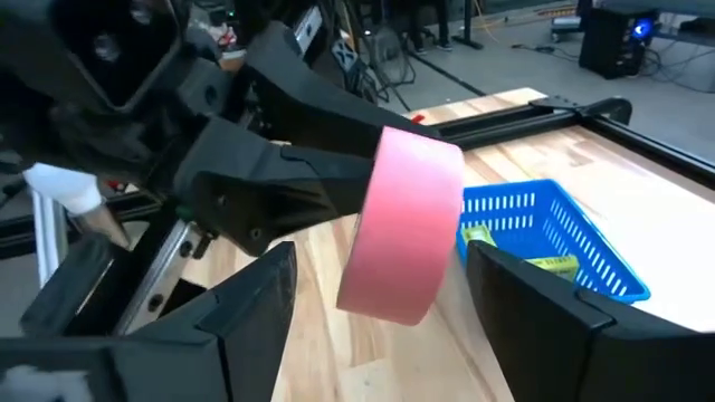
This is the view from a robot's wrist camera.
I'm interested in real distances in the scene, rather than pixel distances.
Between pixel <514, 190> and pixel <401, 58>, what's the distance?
3.62 m
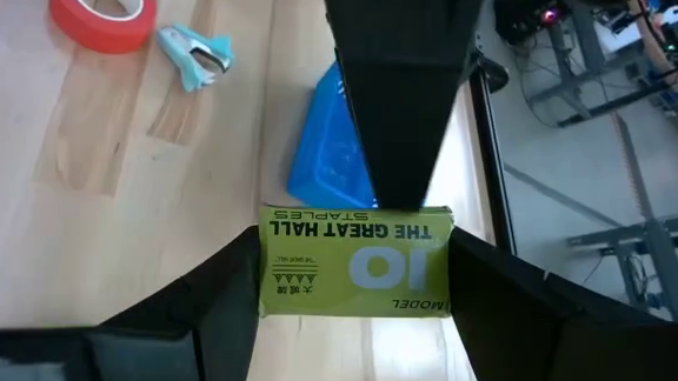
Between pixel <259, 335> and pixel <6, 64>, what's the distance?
0.23 m
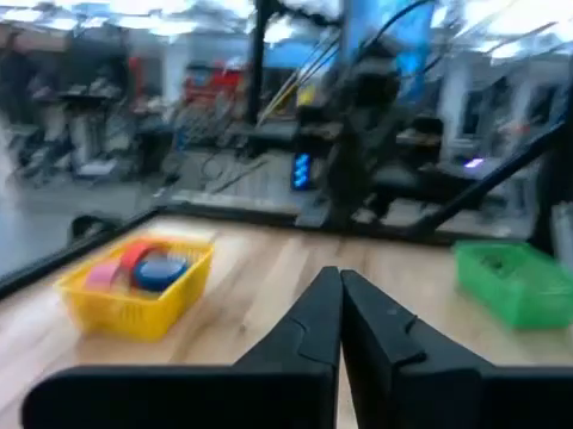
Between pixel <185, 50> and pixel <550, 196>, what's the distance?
3.19 m
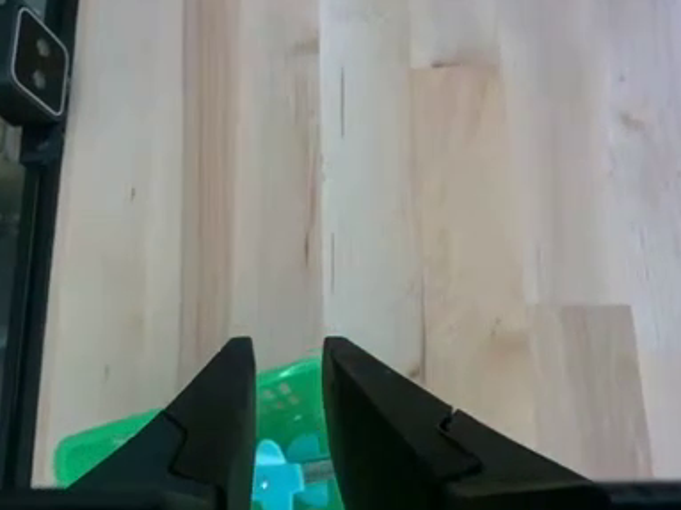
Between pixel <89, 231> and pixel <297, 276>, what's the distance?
0.11 m
